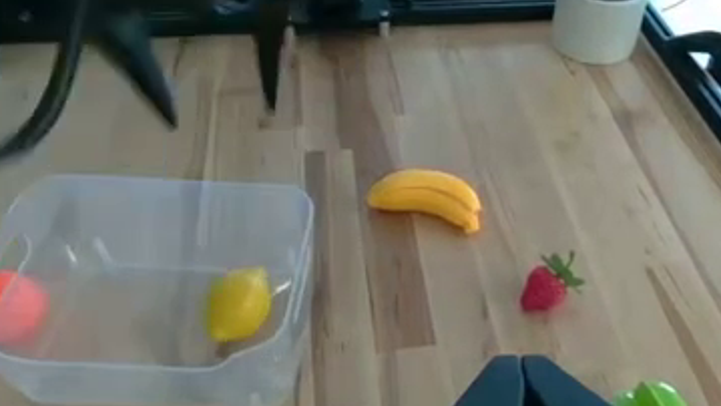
(1) To carry something from the strawberry located at (553, 278) over to the banana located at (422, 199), which direction in the camera image does the arm travel, left or right?
Solution: left
(2) Was the camera aimed too far left to have the lemon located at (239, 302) centred?
Solution: no
(3) In a left-right mirrored copy of the photo, which side of the lemon is the banana on, right or left?
Solution: left
